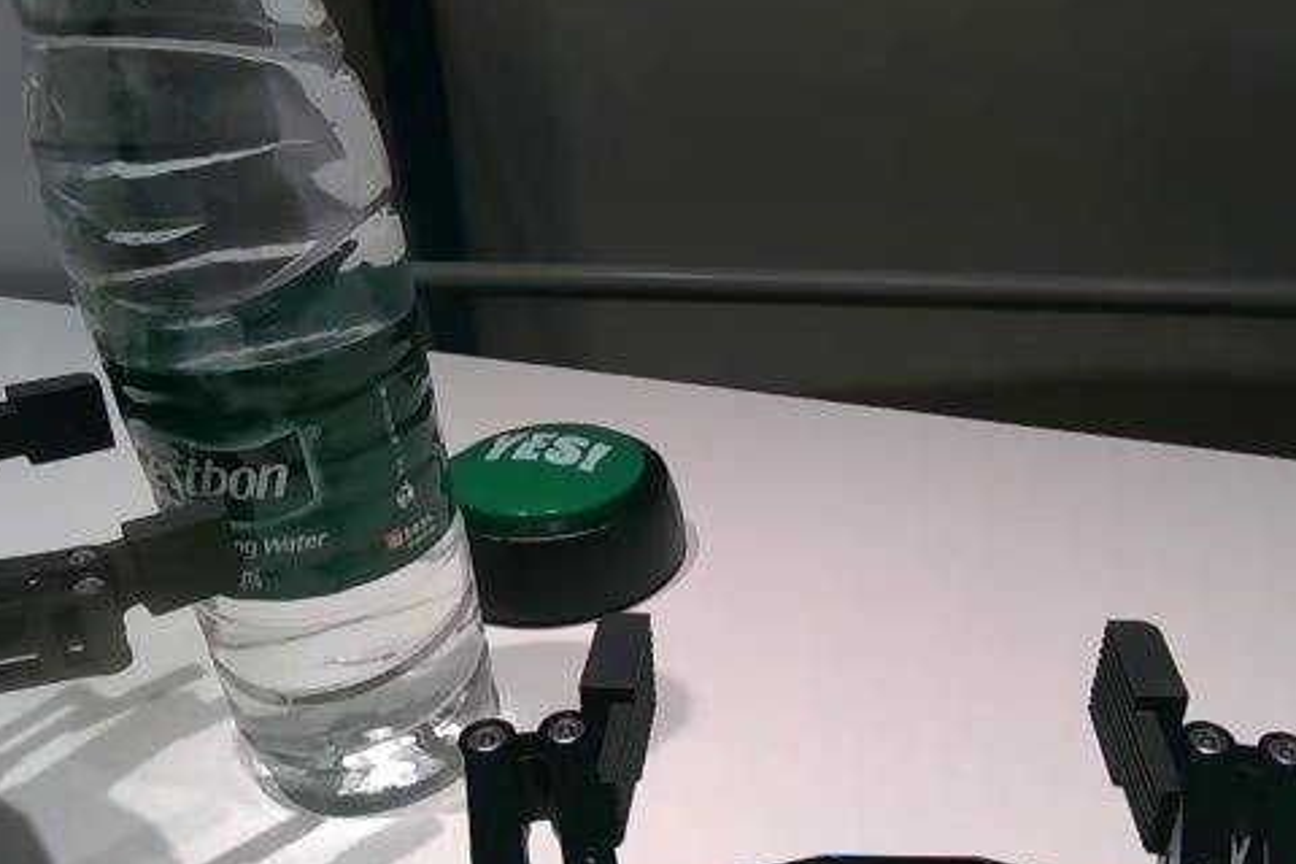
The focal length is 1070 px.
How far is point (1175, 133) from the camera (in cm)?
79.5
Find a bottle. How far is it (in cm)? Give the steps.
Pixel: (247, 317)
Edges: (105, 374), (412, 272)
Apparent size = sqrt((412 - 105)^2 + (374 - 272)^2) = 324 px
Physical size ≈ 6.2 cm
Distance = focal length * physical size / apparent size = 1070 * 6.2 / 324 = 20.5 cm
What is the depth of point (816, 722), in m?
0.29
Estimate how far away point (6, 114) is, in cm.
55.5
